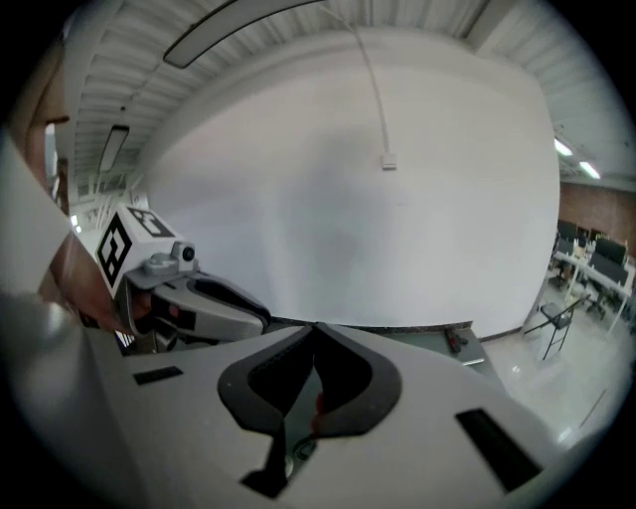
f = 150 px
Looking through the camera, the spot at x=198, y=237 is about 53.6 inches away.
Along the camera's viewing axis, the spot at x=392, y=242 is 37.4 inches out.
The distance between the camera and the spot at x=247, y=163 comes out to 39.5 inches.
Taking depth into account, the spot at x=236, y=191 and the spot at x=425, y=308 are 72.2 inches apart.
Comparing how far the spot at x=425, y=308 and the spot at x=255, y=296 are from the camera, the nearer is the spot at x=425, y=308.
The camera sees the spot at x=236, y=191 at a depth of 43.3 inches.
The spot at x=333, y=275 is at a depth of 44.5 inches.
